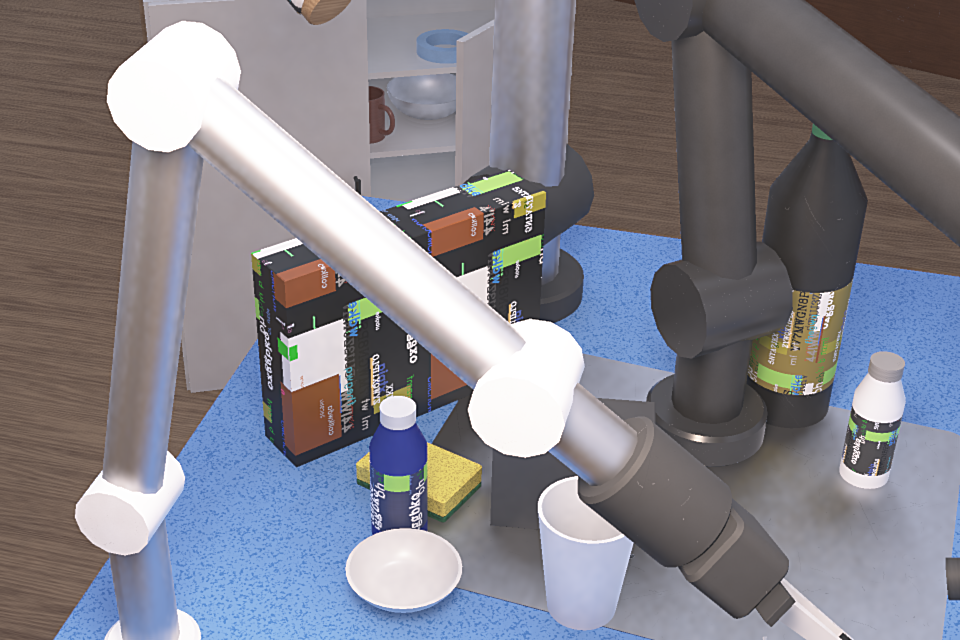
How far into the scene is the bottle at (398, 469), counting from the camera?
It's about 119.0 cm away.
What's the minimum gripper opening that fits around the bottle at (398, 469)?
Approximately 4.8 cm.
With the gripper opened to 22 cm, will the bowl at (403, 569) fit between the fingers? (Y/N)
Y
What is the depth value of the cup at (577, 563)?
111.0 cm.
